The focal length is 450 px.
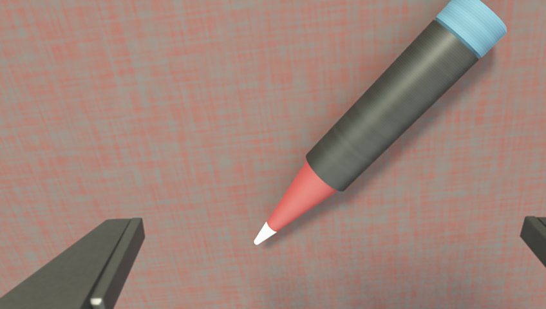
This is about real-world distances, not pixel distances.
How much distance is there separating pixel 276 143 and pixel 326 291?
0.250 ft

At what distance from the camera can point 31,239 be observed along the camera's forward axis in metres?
0.19

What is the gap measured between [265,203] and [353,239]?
1.59 inches

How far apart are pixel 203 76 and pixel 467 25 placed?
0.09 m

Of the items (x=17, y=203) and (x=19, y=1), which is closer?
(x=19, y=1)

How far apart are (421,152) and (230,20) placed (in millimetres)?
84

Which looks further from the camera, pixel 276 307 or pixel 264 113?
pixel 276 307

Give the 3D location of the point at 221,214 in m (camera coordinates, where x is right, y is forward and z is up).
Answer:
(-0.021, 0.182, -0.024)

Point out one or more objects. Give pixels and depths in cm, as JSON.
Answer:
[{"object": "marker", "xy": [390, 106], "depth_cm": 14.1}]

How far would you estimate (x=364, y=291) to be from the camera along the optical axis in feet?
0.66

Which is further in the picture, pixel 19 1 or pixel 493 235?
pixel 493 235

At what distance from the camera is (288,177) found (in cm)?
17.4

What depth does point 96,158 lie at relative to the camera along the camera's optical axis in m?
0.17

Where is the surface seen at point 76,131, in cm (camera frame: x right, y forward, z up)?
(-7.3, 16.6, 0.8)

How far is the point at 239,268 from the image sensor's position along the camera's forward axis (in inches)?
7.67

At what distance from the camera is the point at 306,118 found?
6.40 inches

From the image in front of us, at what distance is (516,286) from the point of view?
0.20 metres

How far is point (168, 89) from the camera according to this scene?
6.23 inches
